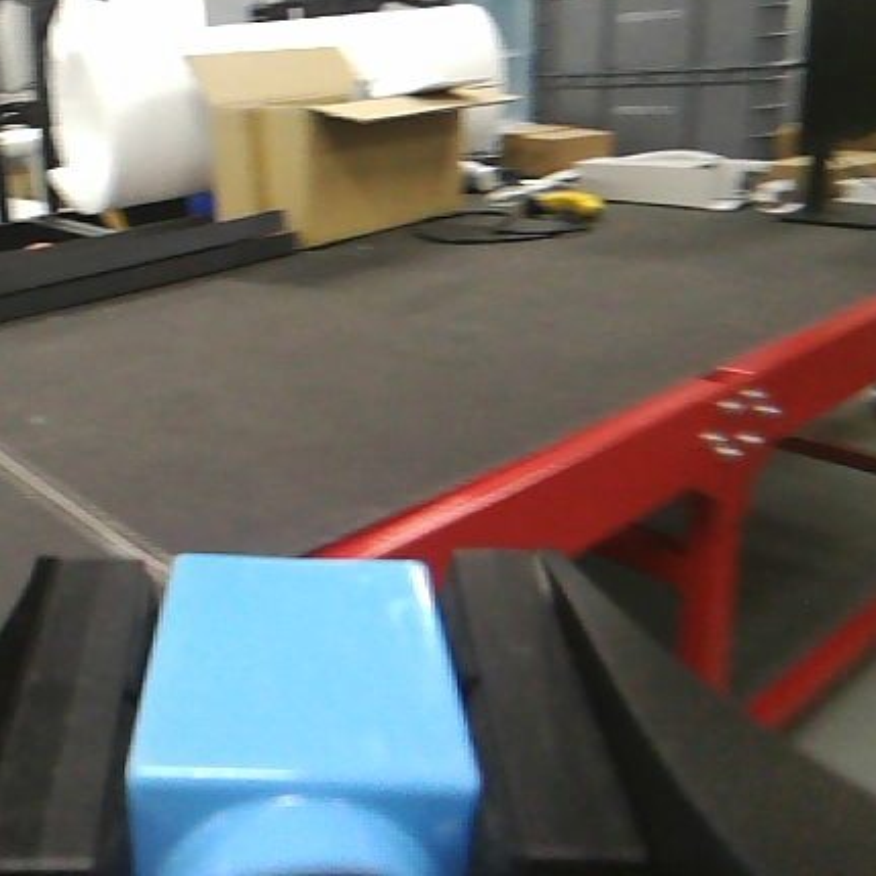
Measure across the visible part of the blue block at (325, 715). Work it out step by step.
Physical size ~ 2.9 cm
Endpoints: (137, 715), (466, 715)
Size in pixels = 466 - 137 = 329 px
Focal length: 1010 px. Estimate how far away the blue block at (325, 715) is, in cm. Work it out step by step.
Depth = focal length * physical size / size in pixels = 1010 * 2.9 / 329 = 8.9 cm
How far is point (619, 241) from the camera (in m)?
1.672
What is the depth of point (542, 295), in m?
1.381
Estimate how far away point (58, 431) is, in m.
1.046
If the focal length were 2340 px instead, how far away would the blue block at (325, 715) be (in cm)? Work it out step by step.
Depth = focal length * physical size / size in pixels = 2340 * 2.9 / 329 = 20.6 cm
